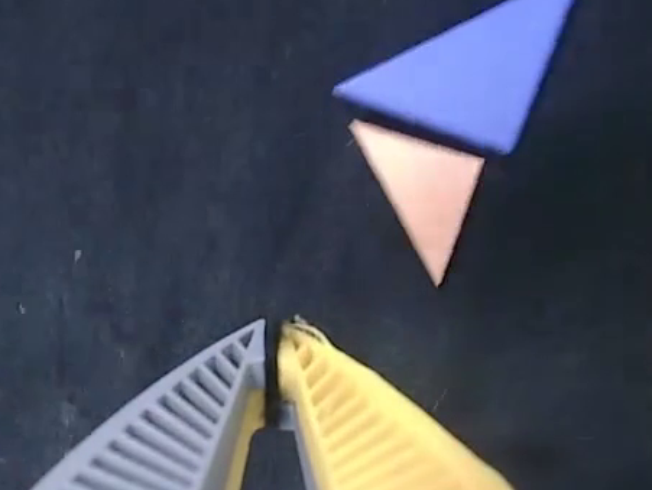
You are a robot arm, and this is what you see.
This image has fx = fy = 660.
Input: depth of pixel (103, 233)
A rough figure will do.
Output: 0.18 m.
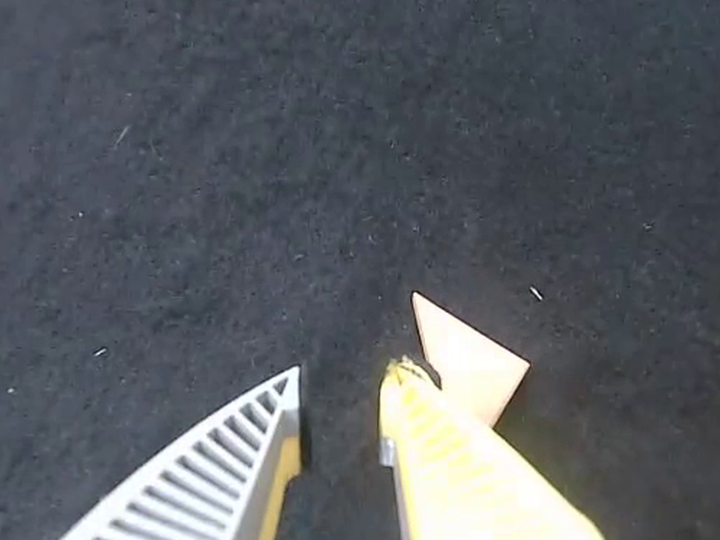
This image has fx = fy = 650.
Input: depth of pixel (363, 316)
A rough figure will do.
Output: 0.18 m.
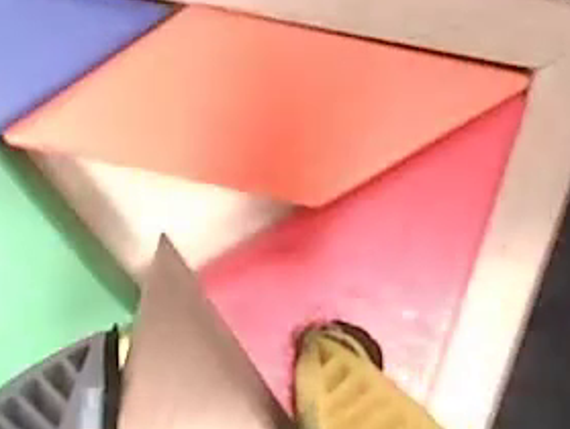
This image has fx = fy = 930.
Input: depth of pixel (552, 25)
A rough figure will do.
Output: 0.13 m.
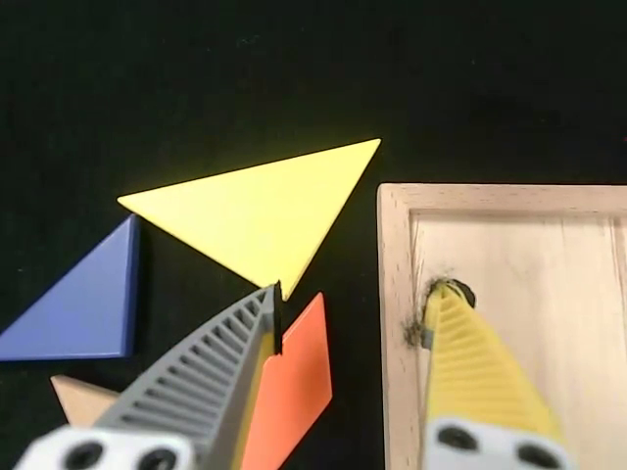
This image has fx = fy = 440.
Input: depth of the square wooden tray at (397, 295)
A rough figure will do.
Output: 0.15 m.
